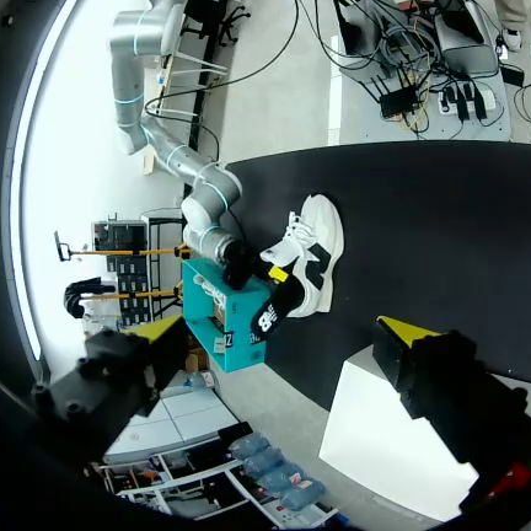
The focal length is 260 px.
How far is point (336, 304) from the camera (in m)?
0.594
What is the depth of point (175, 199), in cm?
340.8
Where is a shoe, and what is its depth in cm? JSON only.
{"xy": [311, 245], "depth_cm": 55.5}
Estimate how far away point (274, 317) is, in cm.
52.3
